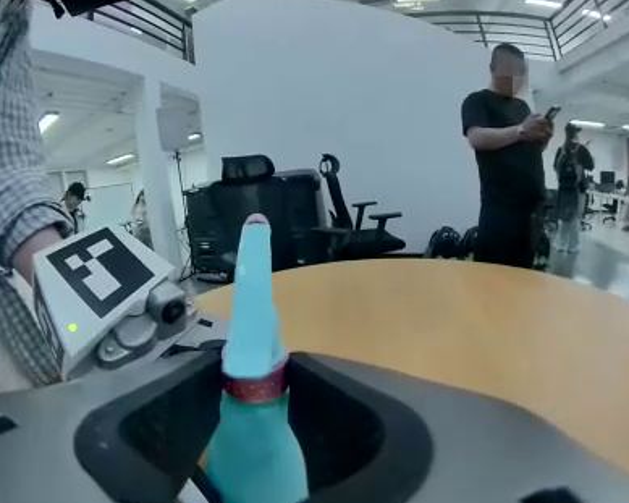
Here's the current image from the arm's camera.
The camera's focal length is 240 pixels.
1. Where along the depth axis is the surface at (x=130, y=345), counting from the camera?
[A] 0.07 metres
[B] 0.10 metres
B
2. What's the 3D distance the surface at (x=102, y=63) to the surface at (x=445, y=225)?
[A] 19.82 metres
[B] 1.96 metres
[C] 9.17 metres
[D] 4.24 metres
D
3. is the camera less than 1 metre away from the surface at (x=306, y=238)
[A] Yes
[B] No
B
4. Which sits in front relative to the camera, the surface at (x=367, y=133) or the surface at (x=194, y=104)?
[A] the surface at (x=194, y=104)
[B] the surface at (x=367, y=133)
B
